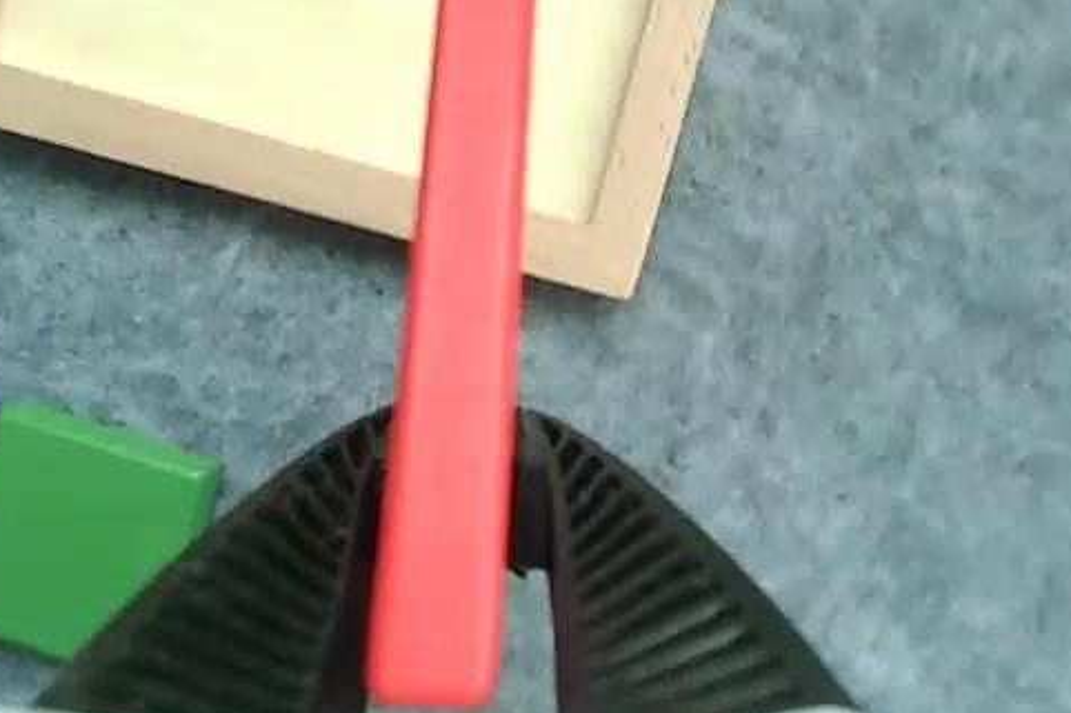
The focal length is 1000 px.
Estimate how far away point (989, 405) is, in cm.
16.5
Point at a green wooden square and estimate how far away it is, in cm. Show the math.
Pixel: (83, 507)
Edges: (45, 654), (115, 430)
Apparent size = sqrt((115 - 45)^2 + (654 - 430)^2) = 235 px
Real size: about 3.6 cm
Depth = focal length * real size / apparent size = 1000 * 3.6 / 235 = 15.3 cm
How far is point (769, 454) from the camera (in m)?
0.165
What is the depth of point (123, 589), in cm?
15.7
